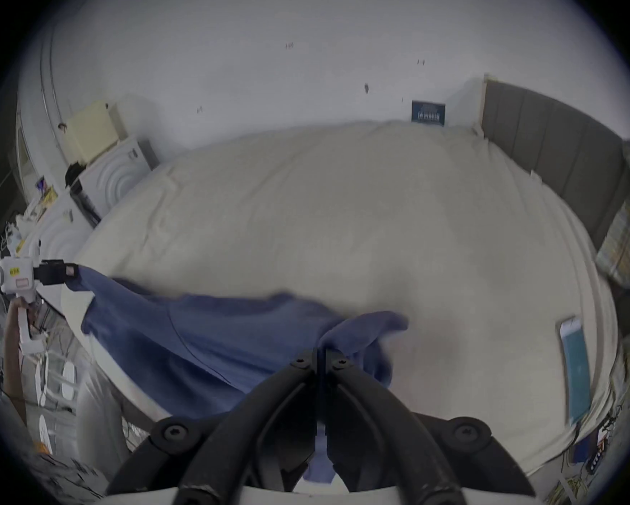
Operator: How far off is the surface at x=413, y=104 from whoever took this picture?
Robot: The camera is 75.6cm from the surface at x=413, y=104.
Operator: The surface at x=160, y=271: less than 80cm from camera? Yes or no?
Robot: Yes
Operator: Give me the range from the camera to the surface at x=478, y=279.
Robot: That's 21.8cm.
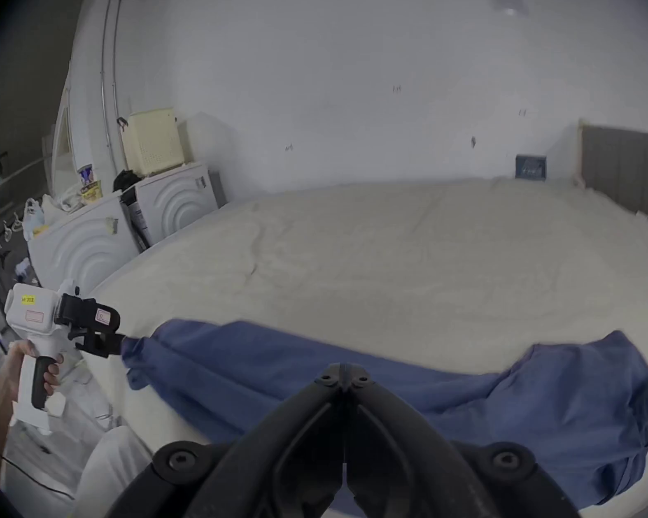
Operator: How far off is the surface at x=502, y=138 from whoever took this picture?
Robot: The camera is 77.7cm from the surface at x=502, y=138.
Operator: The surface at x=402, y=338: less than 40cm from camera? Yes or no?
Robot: Yes
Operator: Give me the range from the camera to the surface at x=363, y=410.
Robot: That's 6.9cm.
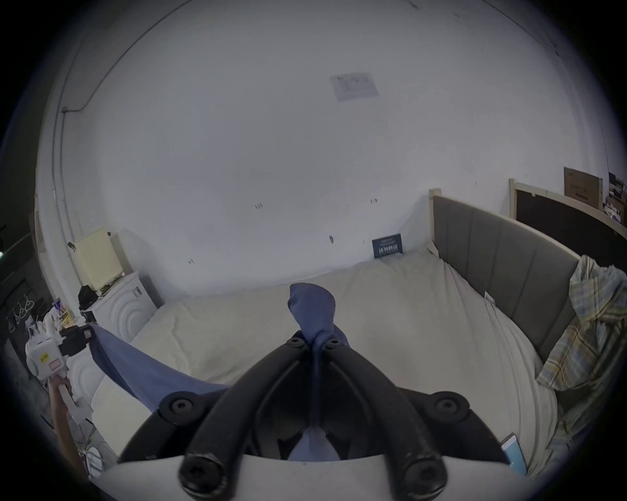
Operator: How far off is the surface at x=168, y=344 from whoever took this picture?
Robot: The camera is 69.5cm from the surface at x=168, y=344.
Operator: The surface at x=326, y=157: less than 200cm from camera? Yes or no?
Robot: Yes
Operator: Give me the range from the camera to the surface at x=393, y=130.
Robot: That's 77.0cm.
